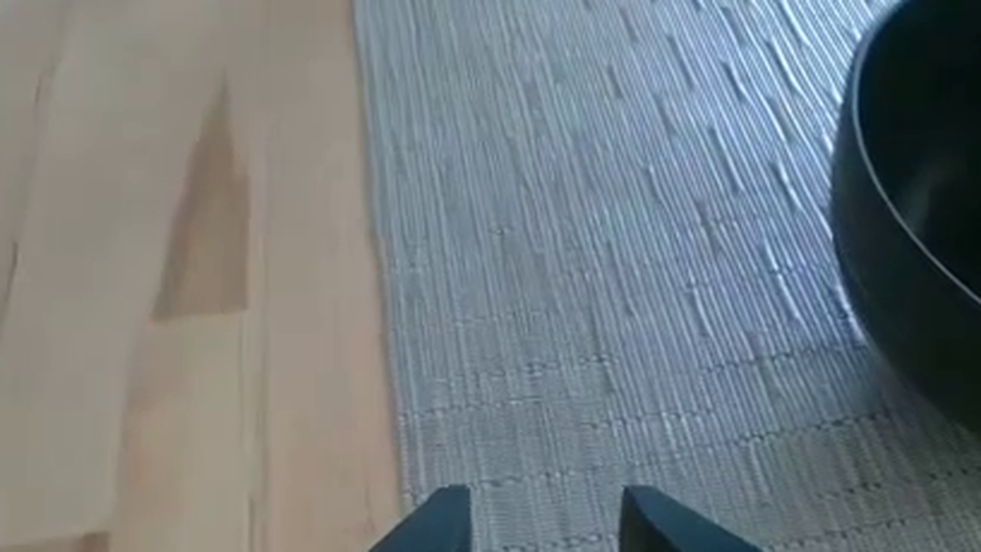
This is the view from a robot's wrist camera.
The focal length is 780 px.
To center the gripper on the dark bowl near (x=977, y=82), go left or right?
I'd say right.
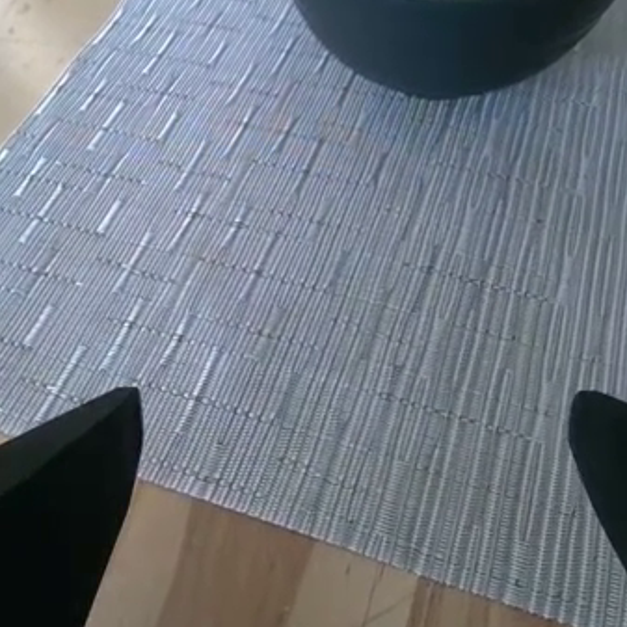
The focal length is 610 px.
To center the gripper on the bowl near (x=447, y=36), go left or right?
I'd say right.
